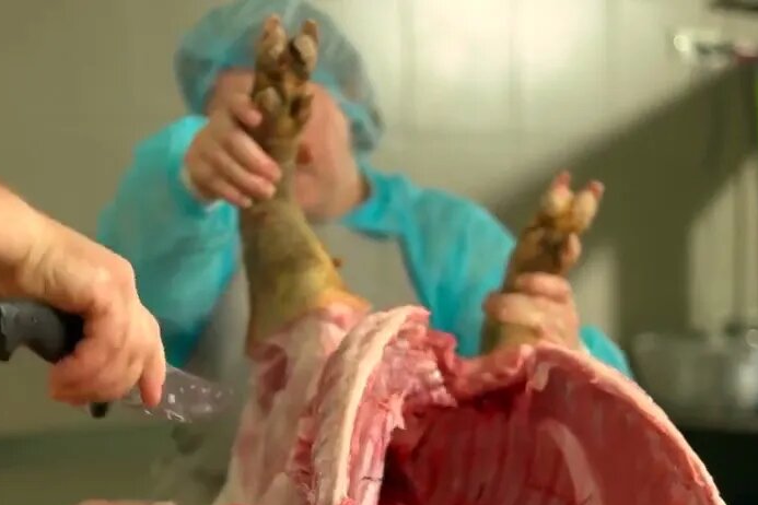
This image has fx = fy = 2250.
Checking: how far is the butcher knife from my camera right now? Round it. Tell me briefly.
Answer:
1.5 meters.
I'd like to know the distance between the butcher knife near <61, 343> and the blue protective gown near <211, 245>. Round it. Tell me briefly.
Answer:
0.9 meters or so.
